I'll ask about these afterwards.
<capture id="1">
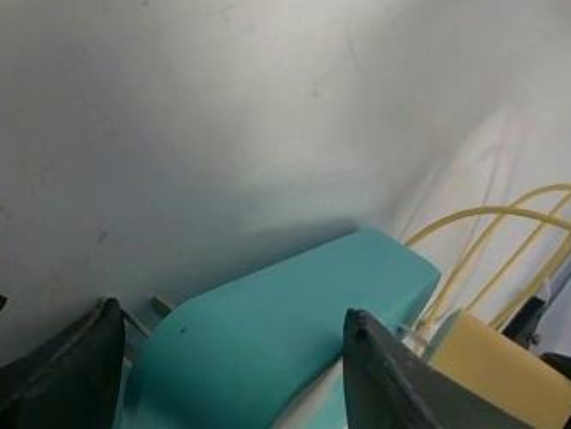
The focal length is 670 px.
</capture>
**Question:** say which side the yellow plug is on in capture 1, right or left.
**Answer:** right

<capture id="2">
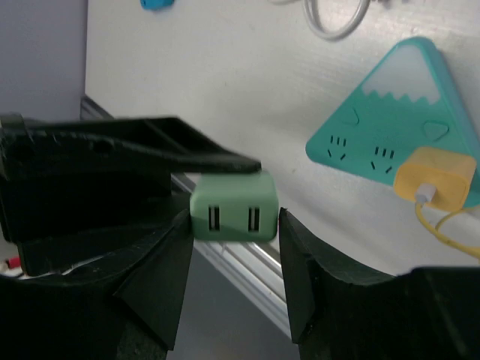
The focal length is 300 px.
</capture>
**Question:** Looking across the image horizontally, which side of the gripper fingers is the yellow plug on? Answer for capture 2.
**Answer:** right

